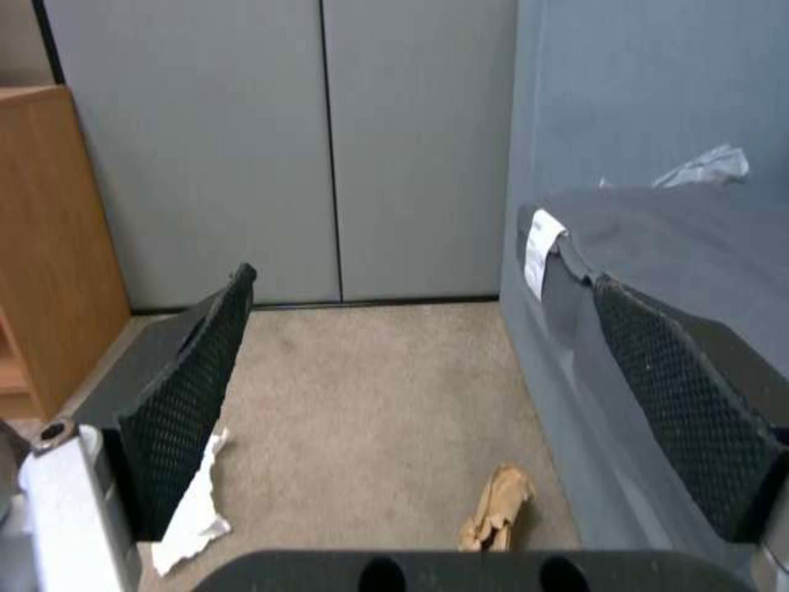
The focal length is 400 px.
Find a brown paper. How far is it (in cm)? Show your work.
Pixel: (508, 490)
Edges: (478, 503), (514, 521)
Span in the image = sqrt((514 - 478)**2 + (521 - 503)**2) = 40 px
True span ~ 4.7 cm
Distance from the camera = focal length * true span / span in the image = 400 * 4.7 / 40 = 47.0 cm
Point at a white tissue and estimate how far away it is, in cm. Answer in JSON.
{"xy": [196, 523], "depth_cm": 56.4}
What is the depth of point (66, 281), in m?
0.815
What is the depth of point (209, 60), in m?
0.813
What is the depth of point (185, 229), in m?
0.941
